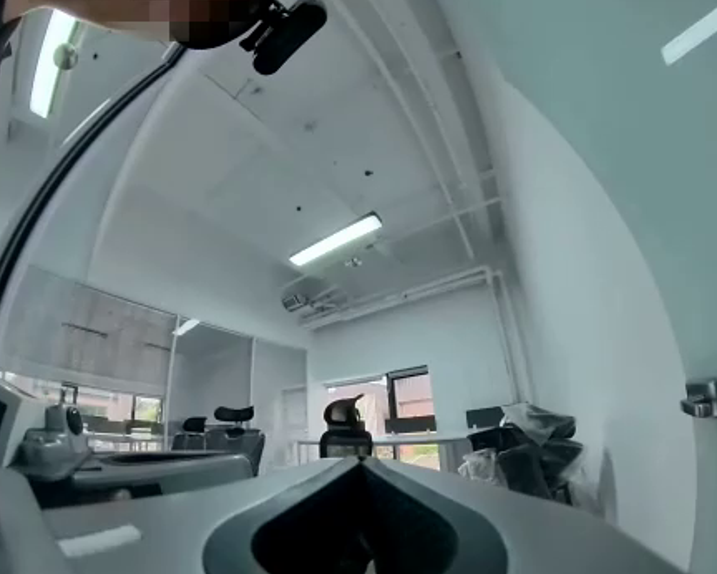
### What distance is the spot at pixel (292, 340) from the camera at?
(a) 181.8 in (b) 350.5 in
(a)

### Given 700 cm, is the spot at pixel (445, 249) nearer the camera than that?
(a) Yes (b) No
(a)

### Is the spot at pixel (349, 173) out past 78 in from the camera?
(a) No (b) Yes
(b)

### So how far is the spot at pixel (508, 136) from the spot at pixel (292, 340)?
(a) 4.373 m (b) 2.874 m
(a)

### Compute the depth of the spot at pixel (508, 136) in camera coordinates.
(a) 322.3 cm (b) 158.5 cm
(b)

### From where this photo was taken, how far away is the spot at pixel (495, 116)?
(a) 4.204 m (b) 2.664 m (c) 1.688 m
(c)

